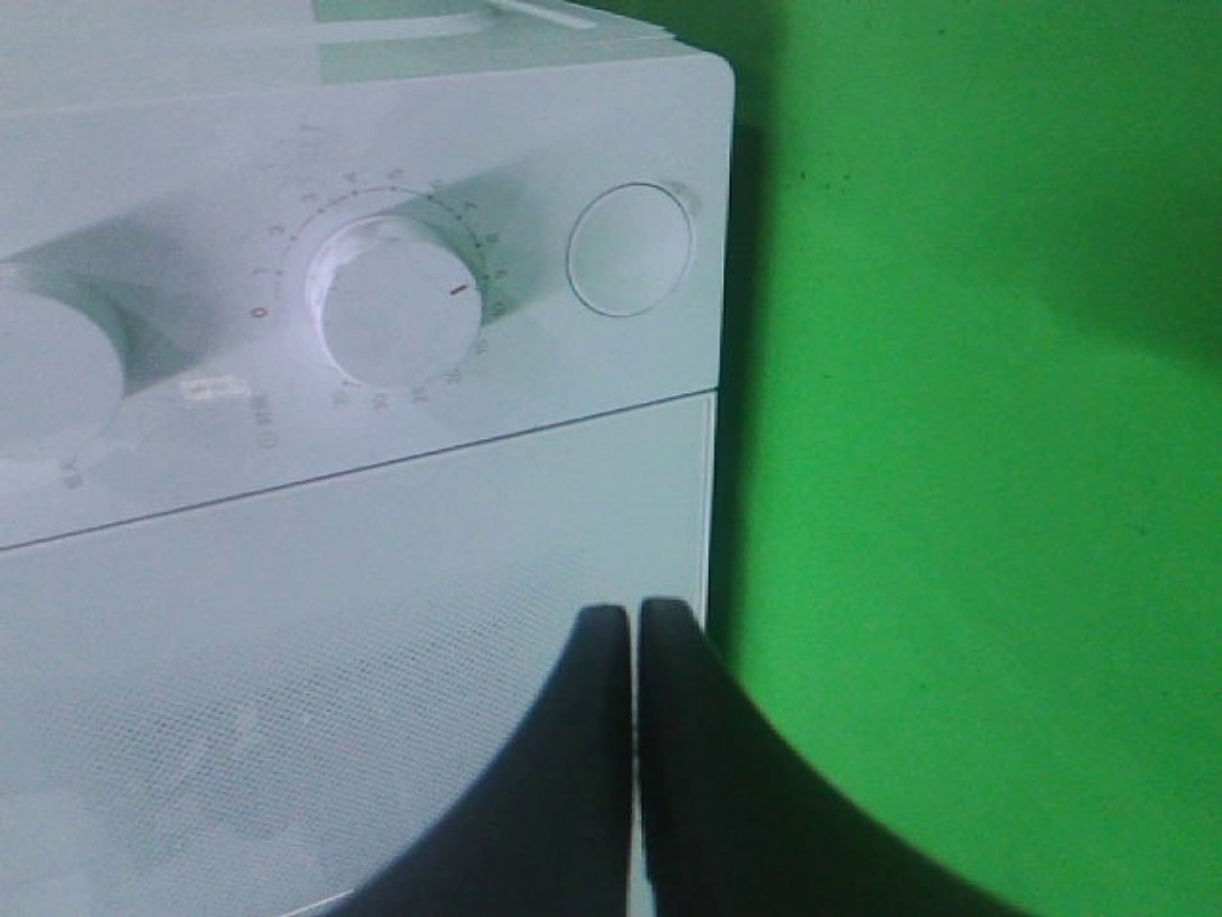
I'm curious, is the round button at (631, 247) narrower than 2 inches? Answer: yes
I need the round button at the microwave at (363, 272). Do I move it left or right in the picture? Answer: left
